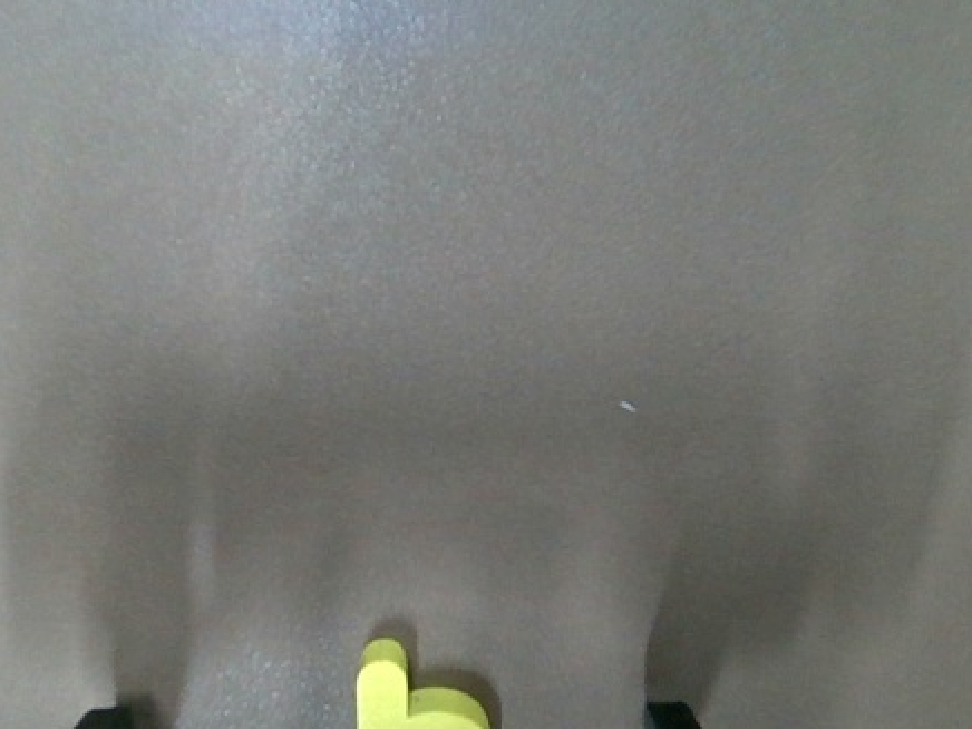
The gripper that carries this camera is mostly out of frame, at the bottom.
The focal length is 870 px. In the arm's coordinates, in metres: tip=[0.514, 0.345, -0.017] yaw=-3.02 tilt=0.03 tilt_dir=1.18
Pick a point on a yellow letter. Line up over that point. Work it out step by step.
Yellow letter: pixel (406, 723)
Where the gripper would land: (391, 716)
Error right in the image ≈ 0.004 m
Error up in the image ≈ 0.010 m
Image right, in the arm's axes = (cos(yaw), sin(yaw)) = (cos(-3.02), sin(-3.02)) = (-0.993, -0.121)
Image up, in the arm's axes = (-sin(yaw), cos(yaw)) = (0.121, -0.993)
Move = error right × image right + error up × image up = 0.004 × (-0.993, -0.121) + 0.010 × (0.121, -0.993) = (-0.003, -0.010) m
Goal = tip + move = (0.514, 0.345) + (-0.003, -0.010) = (0.511, 0.335) m
Distance to move = √((-0.003)² + (-0.010)²) = 0.010 m
Lined up to begin with (within 0.02 m)? 0.010 < 0.02, so yes
